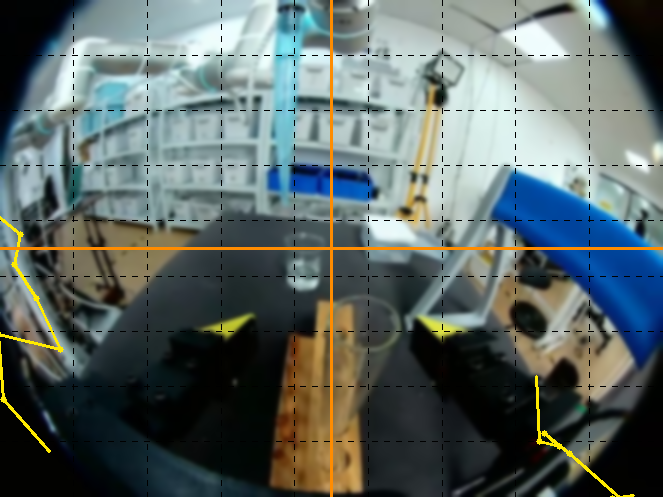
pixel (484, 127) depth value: 1.91 meters.
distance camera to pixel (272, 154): 1.81 meters.
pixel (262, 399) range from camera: 0.19 meters.
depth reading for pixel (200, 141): 1.51 meters.
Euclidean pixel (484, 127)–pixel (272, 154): 2.42 meters.
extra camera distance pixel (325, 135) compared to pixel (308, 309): 1.16 meters.
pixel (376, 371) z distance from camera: 0.06 meters.
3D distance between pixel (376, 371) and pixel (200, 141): 2.11 meters.
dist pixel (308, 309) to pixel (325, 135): 1.47 meters.
